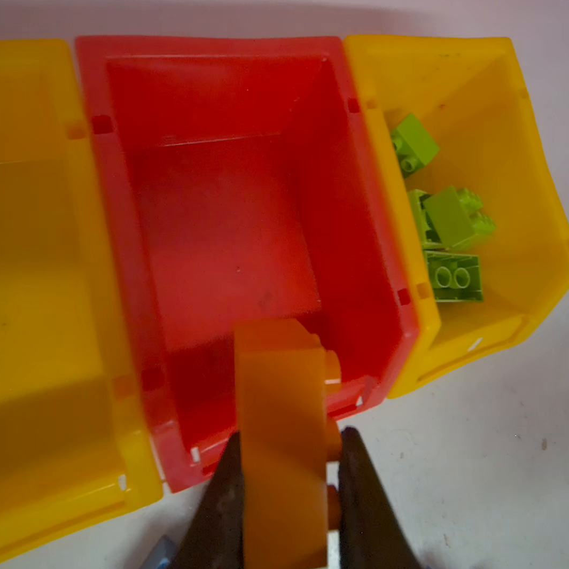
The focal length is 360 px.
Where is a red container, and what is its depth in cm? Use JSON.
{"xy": [248, 219], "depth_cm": 22.7}
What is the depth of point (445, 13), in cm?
32.0
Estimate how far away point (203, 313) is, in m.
0.210
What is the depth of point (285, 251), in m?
0.232
